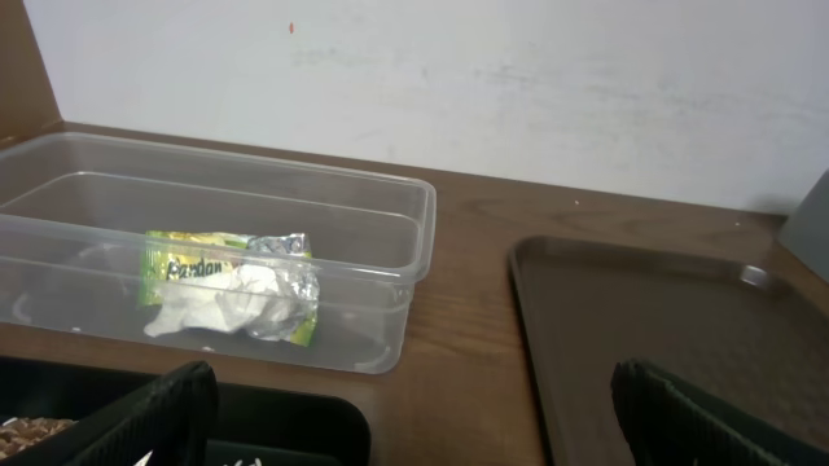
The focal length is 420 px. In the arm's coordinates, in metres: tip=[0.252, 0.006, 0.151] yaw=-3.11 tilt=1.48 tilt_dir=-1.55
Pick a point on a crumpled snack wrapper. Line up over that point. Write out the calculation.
Crumpled snack wrapper: at (233, 285)
Spot straight below the gripper: below the image
Offset right in the image ≈ -0.098 m
Offset up in the image ≈ 0.135 m
Image right, in the arm's axes = (cos(yaw), sin(yaw)) = (cos(-3.11), sin(-3.11)) = (-1.000, -0.032)
Image up, in the arm's axes = (-sin(yaw), cos(yaw)) = (0.032, -1.000)
Move = offset right × image right + offset up × image up = -0.098 × (-1.000, -0.032) + 0.135 × (0.032, -1.000) = (0.102, -0.132) m
New position = tip + move = (0.252, 0.006) + (0.102, -0.132) = (0.354, -0.126) m
Length of the move = √(0.102² + (-0.132)²) = 0.167 m
Already lined up (within 0.02 m)? 0.167 ≥ 0.02, so no
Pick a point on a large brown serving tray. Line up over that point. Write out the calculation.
Large brown serving tray: at (674, 322)
Spot straight below the gripper: below the image
Offset right in the image ≈ 0.257 m
Offset up in the image ≈ 0.219 m
Image right, in the arm's axes = (cos(yaw), sin(yaw)) = (cos(-3.11), sin(-3.11)) = (-1.000, -0.032)
Image up, in the arm's axes = (-sin(yaw), cos(yaw)) = (0.032, -1.000)
Move = offset right × image right + offset up × image up = 0.257 × (-1.000, -0.032) + 0.219 × (0.032, -1.000) = (-0.250, -0.227) m
New position = tip + move = (0.252, 0.006) + (-0.250, -0.227) = (0.002, -0.221) m
Length of the move = √((-0.250)² + (-0.227)²) = 0.338 m
Already lined up (within 0.02 m)? 0.338 ≥ 0.02, so no
